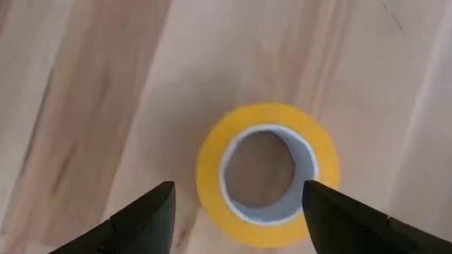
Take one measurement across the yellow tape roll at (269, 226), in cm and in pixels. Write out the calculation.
Physical size ≈ 5.9 cm
Edges: (227, 234), (303, 112)
Size in the image = √((303 − 227)² + (234 − 112)²) = 144 px
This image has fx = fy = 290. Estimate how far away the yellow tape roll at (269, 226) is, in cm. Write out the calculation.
Distance = focal length × physical size / size in the image = 290 × 5.9 / 144 = 11.9 cm
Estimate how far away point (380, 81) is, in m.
0.149
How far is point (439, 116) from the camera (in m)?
0.151
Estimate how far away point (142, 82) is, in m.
0.141
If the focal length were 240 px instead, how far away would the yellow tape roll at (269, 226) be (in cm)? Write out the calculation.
Distance = focal length × physical size / size in the image = 240 × 5.9 / 144 = 9.8 cm
